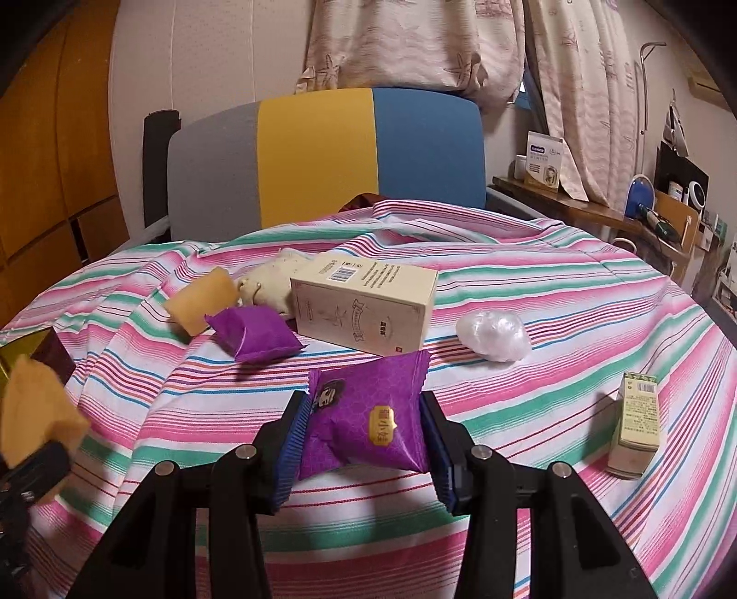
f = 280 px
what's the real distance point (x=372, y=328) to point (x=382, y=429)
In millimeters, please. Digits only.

105

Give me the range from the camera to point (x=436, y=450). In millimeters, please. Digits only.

82

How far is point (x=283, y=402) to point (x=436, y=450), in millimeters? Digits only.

113

